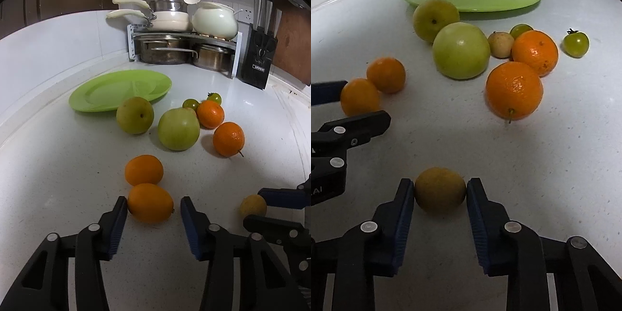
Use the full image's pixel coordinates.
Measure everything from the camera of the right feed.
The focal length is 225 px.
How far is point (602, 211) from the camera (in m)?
0.11
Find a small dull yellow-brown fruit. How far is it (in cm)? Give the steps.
Location: (439, 193)
Endpoints: (439, 167), (439, 215)
Size in the image = 215 − 167 = 48 px
Real size ≈ 2.6 cm
Distance = focal length × real size / size in the image = 225 × 2.6 / 48 = 12.2 cm
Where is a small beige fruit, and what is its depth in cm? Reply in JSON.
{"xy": [501, 44], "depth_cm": 19.2}
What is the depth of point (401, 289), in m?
0.10
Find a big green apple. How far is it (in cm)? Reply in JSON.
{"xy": [461, 51], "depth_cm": 16.9}
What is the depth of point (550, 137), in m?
0.15
